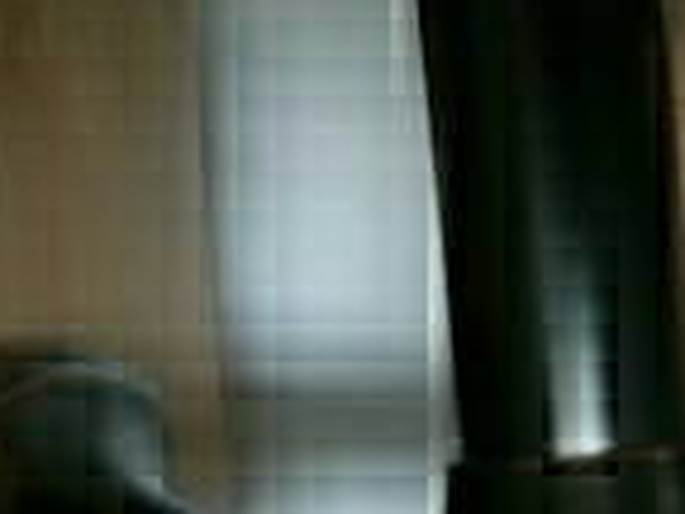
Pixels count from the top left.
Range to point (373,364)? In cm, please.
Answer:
The camera is 21.2 cm from point (373,364).
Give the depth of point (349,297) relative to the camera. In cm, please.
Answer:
Depth: 21.3 cm.
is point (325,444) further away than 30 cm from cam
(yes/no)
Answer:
no
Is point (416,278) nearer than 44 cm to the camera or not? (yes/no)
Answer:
yes
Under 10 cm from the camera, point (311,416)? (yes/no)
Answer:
no
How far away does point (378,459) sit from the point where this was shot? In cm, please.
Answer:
That's 21.1 cm.
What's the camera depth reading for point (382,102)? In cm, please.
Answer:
21.4 cm, roughly.
